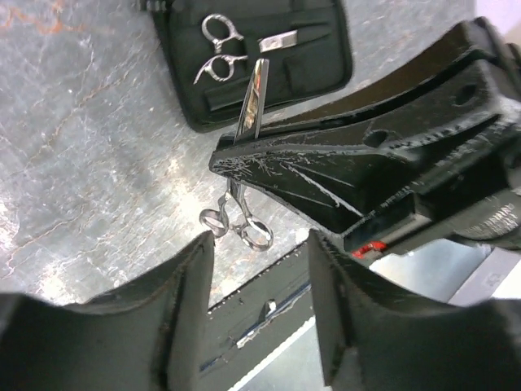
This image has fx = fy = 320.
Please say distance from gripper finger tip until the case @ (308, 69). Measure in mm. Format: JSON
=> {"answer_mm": 269}
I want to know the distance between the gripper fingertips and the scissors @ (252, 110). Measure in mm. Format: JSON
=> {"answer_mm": 60}
